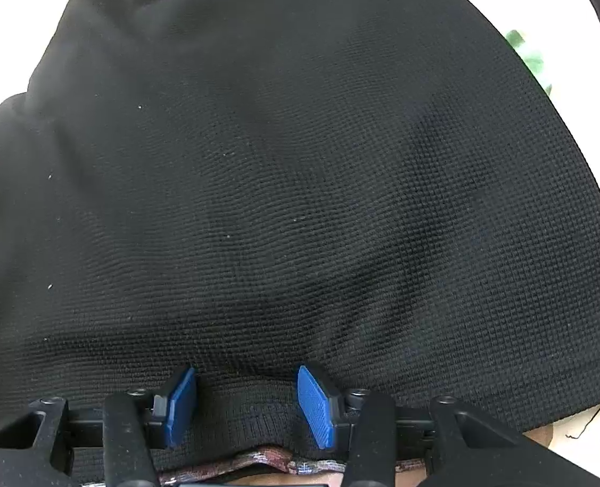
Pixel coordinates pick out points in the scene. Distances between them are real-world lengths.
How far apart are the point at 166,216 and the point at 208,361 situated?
60 millimetres

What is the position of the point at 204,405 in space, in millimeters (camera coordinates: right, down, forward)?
(-32, 56, 126)

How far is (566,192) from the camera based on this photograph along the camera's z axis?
0.401ft

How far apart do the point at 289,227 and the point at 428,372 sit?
2.74 inches

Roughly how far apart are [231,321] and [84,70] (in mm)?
204

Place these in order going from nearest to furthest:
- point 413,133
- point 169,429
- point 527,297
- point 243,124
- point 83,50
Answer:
point 169,429 < point 527,297 < point 413,133 < point 243,124 < point 83,50

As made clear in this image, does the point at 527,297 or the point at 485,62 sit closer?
the point at 527,297

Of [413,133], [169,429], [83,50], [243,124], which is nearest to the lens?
[169,429]

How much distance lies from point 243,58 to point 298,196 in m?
0.09

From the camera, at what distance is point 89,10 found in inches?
9.58

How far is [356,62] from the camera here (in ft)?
0.54

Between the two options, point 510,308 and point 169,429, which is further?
point 510,308

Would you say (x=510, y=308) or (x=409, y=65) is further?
(x=409, y=65)

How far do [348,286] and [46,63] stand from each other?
0.27 m

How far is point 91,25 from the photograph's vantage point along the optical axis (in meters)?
0.23

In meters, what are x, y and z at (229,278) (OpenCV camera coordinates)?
(-0.025, 0.012, 0.136)

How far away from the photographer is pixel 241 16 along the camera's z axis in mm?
215

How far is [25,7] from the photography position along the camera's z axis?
317mm

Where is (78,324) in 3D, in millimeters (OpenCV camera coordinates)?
(-87, 31, 137)

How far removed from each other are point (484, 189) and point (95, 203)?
16.0 centimetres

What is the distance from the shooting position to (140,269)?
0.469ft

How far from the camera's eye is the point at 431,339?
124 mm

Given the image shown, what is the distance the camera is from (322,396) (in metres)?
0.10
